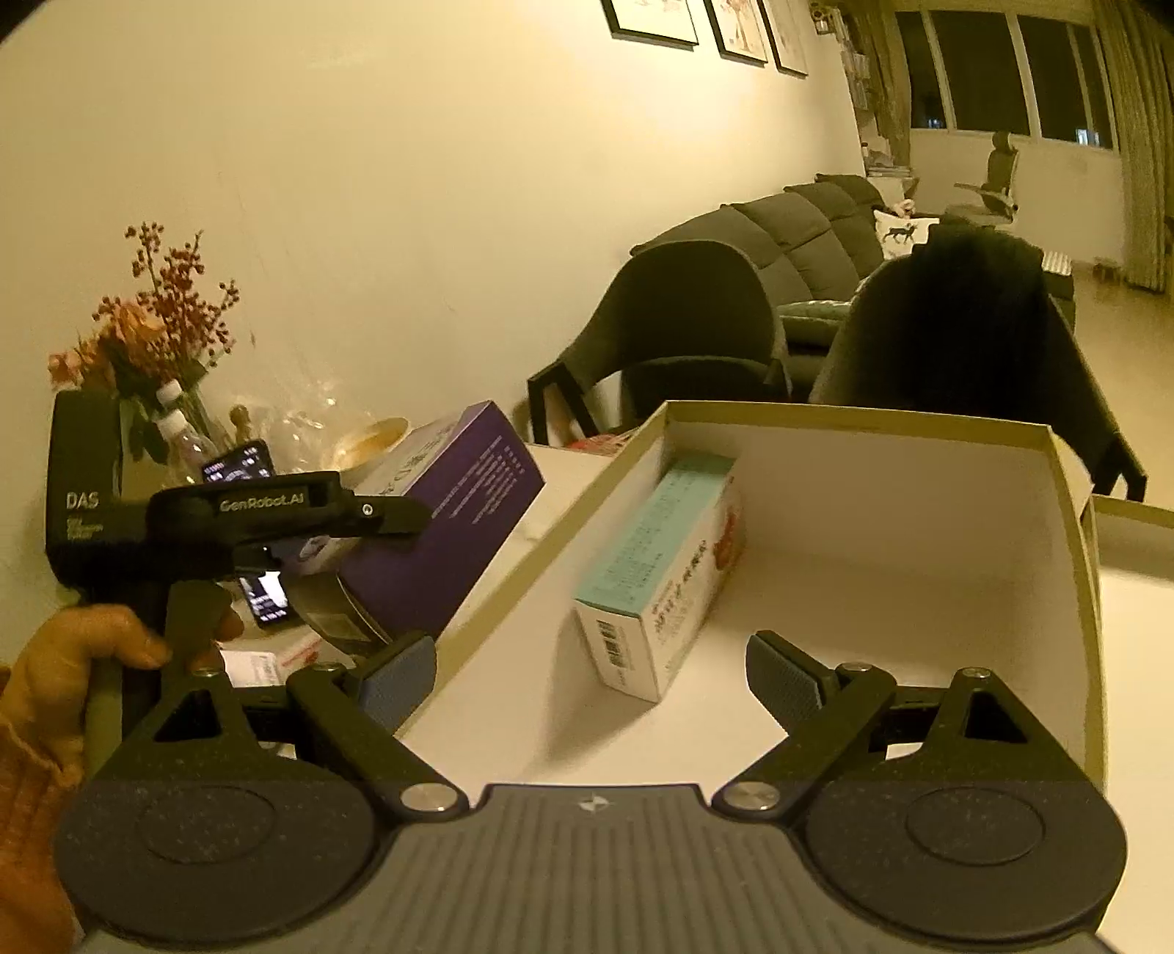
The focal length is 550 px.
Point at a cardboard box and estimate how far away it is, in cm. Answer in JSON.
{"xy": [642, 604], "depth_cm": 25.5}
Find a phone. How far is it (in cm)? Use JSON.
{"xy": [250, 461], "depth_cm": 41.1}
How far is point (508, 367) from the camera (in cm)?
107.6
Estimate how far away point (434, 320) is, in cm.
91.8
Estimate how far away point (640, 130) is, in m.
1.247
